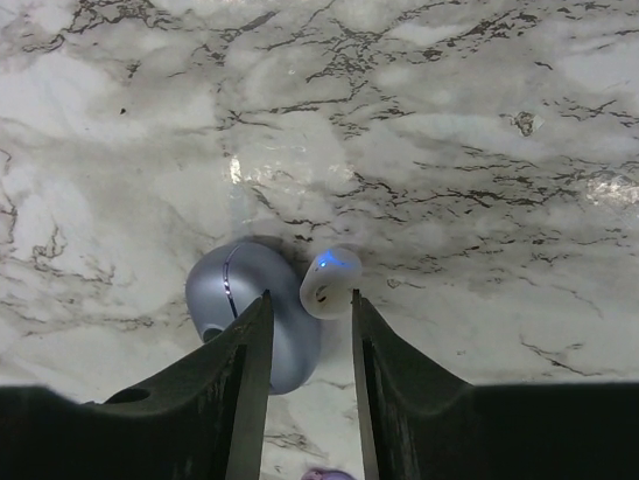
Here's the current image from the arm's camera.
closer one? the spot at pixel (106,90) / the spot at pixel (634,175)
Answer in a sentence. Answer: Between the spot at pixel (634,175) and the spot at pixel (106,90), the nearer to the camera turns out to be the spot at pixel (634,175).
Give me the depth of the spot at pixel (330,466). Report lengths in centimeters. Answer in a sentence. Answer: The spot at pixel (330,466) appears at a camera distance of 22.8 cm.
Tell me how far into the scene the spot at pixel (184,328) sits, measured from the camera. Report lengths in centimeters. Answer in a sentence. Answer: The spot at pixel (184,328) is at a depth of 21.6 cm.
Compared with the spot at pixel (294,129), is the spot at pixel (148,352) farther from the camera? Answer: yes
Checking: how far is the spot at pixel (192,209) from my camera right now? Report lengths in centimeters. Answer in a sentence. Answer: The distance from the camera to the spot at pixel (192,209) is 18.3 cm.
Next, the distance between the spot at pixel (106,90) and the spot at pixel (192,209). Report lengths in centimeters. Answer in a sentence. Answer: The distance separating the spot at pixel (106,90) and the spot at pixel (192,209) is roughly 5.3 cm.
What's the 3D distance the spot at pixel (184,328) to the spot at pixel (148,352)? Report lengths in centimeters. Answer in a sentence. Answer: The actual distance between the spot at pixel (184,328) and the spot at pixel (148,352) is close to 3.3 cm.
